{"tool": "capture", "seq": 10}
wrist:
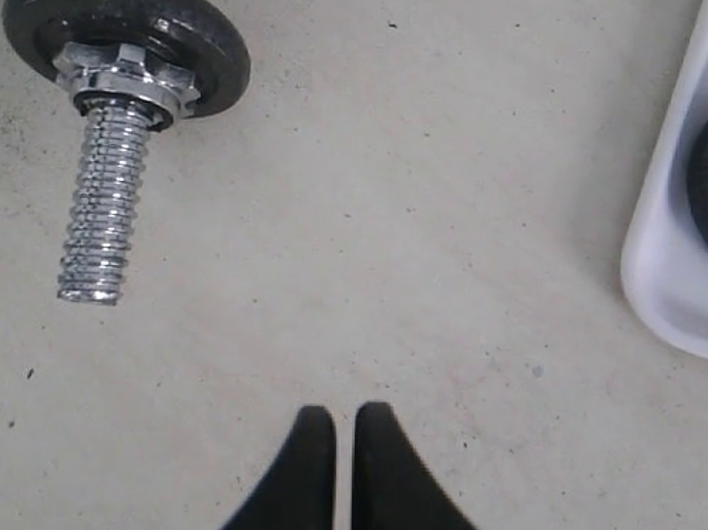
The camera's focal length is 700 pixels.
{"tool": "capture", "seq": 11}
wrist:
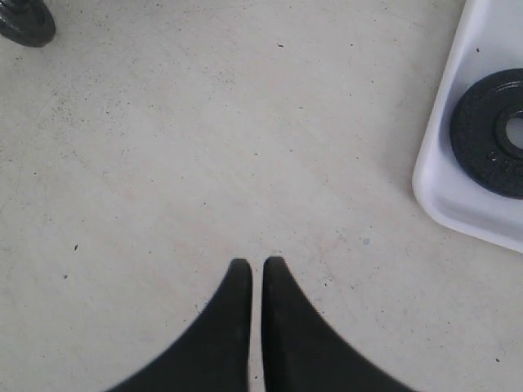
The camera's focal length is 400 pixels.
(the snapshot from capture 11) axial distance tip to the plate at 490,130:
173 millimeters
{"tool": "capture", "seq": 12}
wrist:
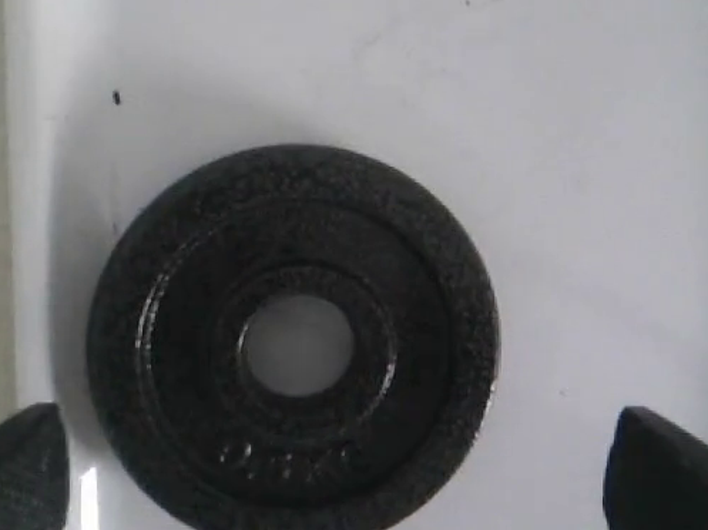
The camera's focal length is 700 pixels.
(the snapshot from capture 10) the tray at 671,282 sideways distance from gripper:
right by 134 millimeters
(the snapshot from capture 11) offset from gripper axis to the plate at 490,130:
right by 163 millimeters and up by 5 millimeters
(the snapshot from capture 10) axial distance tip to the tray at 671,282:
165 millimeters
